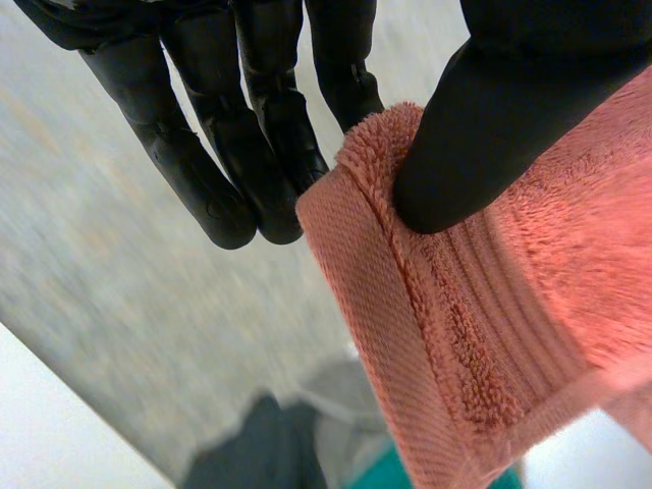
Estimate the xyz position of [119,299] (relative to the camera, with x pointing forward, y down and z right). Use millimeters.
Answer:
(626, 81, -326)

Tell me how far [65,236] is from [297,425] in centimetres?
45.1

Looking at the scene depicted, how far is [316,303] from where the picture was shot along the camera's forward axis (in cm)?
71.6

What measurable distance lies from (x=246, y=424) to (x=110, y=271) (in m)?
0.327

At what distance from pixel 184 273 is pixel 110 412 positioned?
255 mm

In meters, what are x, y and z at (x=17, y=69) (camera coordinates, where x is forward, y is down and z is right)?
(0.549, -0.247, -0.428)

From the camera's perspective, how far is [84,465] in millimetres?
617

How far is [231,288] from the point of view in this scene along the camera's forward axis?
674 mm

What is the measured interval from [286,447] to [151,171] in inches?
17.93

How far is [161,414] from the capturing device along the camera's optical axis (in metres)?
0.668

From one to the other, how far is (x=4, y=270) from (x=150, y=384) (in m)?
0.273

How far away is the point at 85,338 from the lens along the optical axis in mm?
618

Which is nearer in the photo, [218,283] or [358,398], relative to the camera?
[358,398]

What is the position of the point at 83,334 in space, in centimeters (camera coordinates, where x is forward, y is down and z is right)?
(61.6, 13.5, -37.9)

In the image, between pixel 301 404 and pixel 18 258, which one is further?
pixel 18 258

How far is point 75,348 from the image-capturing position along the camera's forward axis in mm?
615

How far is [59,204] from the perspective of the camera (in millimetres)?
582

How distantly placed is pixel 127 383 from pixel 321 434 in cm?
40.3

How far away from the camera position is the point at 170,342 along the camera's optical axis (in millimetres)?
658

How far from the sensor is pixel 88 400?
2.063ft
